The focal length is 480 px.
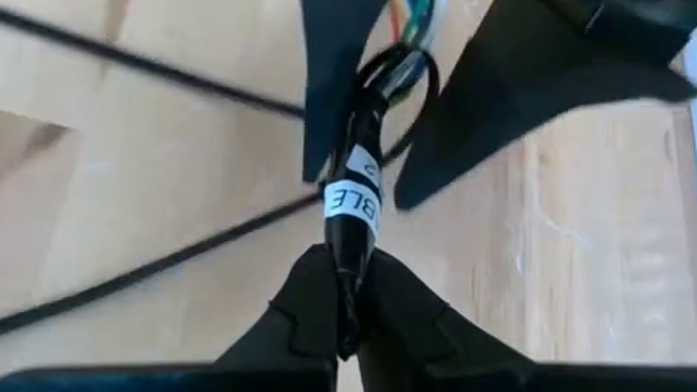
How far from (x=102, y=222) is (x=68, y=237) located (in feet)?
0.033

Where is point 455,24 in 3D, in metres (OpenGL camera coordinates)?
(0.046, 0.076, -0.217)

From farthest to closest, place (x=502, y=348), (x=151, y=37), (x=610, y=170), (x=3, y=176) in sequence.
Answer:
(x=610, y=170) → (x=151, y=37) → (x=3, y=176) → (x=502, y=348)

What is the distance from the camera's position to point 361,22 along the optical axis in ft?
0.361

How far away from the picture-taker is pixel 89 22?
0.498ft

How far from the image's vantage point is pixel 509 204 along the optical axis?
20.4 cm

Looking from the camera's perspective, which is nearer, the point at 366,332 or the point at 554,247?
the point at 366,332

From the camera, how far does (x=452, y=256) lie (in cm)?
18.7

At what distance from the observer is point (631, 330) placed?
211 millimetres

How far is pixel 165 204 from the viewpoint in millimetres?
148

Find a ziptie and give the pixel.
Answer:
[435,82]

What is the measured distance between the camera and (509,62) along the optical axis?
134 millimetres

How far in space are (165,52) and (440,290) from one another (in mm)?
129

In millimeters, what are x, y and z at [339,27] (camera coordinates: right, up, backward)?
(-2, 38, -109)

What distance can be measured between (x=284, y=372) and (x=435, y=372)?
30 millimetres

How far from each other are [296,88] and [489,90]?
0.072 meters

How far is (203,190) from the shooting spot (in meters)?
0.155

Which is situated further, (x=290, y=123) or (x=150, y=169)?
(x=290, y=123)
